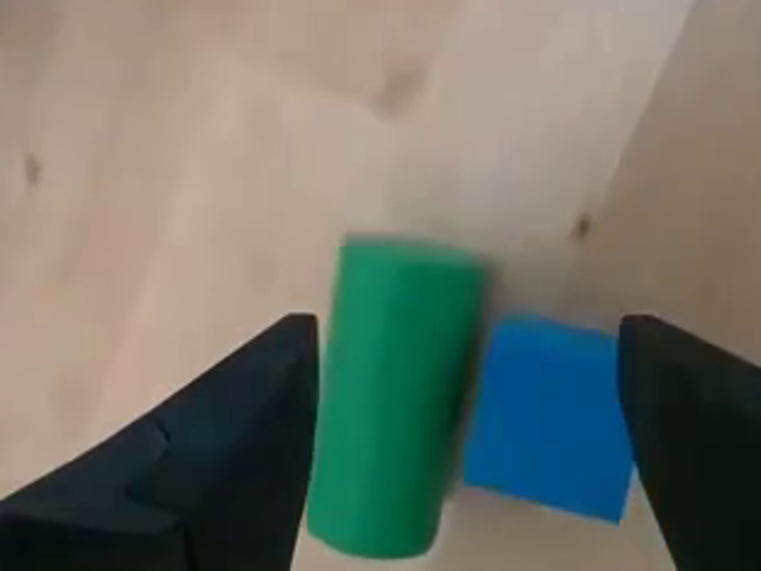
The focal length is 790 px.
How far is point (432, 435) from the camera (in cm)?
15.2
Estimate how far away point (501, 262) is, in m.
0.17
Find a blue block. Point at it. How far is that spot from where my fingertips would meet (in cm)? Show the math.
Where the fingertips would meet: pixel (464, 363), depth ≈ 11.0 cm
Blue block: pixel (550, 457), depth ≈ 14.0 cm
Ahead = object depth - fingertip depth = 14.0 - 11.0 = 3.0 cm
Right of the fingertips ≈ 1.8 cm
Down from the fingertips ≈ 2.2 cm
Total distance = √(ahead² + right² + down²) = √(3.0² + 1.8² + 2.2²) = 4.1 cm
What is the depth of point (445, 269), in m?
0.15
